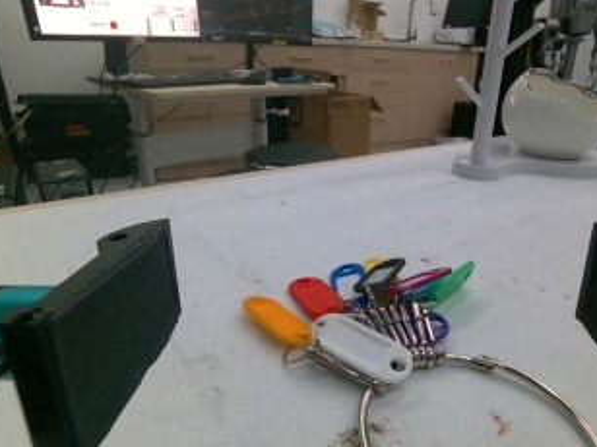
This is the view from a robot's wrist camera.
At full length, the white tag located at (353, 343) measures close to 48 millimetres.
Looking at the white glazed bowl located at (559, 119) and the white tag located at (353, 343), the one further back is the white glazed bowl.
